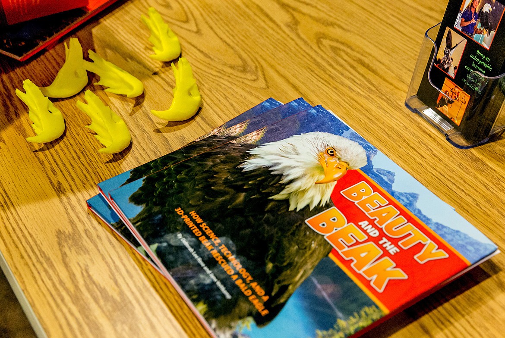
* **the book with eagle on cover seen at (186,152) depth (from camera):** 23.9 in
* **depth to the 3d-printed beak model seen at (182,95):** 25.5 in
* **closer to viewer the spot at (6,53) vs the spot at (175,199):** The spot at (175,199)
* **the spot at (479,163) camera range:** 24.3 in
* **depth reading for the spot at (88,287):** 20.9 in
